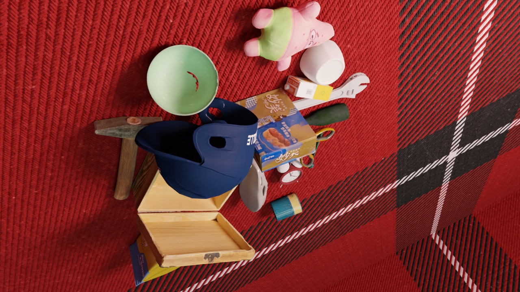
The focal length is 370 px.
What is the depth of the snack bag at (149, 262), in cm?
127.1
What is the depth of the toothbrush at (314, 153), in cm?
130.8
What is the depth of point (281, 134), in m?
0.94
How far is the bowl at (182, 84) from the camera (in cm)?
82.6
